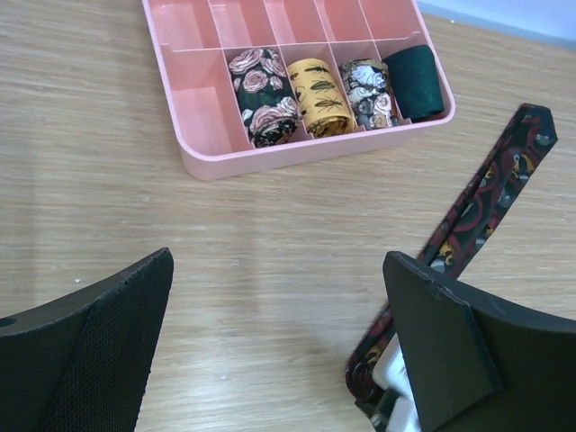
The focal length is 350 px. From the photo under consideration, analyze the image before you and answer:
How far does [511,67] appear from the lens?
1.873 feet

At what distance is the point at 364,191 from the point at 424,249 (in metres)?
0.105

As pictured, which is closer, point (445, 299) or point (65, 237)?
point (445, 299)

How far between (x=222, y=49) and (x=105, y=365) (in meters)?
0.316

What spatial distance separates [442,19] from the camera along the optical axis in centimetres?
54.7

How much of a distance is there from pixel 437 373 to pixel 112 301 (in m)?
0.095

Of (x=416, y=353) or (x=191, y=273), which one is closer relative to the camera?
(x=416, y=353)

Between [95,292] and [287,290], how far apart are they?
28.7 cm

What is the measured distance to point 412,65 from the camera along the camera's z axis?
0.379 metres

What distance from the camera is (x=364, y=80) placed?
1.189 feet

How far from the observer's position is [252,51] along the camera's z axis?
1.090 ft

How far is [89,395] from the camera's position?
8.8 centimetres

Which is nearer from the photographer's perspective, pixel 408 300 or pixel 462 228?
pixel 408 300

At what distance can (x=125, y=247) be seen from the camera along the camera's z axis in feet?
1.102

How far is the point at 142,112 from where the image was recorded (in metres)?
0.371

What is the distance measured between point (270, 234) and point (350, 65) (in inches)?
7.75

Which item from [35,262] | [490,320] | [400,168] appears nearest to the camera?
[490,320]

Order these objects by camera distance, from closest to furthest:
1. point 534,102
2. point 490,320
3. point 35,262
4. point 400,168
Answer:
point 490,320, point 35,262, point 400,168, point 534,102

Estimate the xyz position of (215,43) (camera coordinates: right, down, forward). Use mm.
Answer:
(-74, -176, 355)

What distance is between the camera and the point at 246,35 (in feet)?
1.387

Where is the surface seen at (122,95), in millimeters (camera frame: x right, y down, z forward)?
(-175, -129, 369)

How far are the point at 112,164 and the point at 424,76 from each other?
337 millimetres

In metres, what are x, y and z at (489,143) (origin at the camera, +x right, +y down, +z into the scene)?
(0.294, -0.109, 0.514)
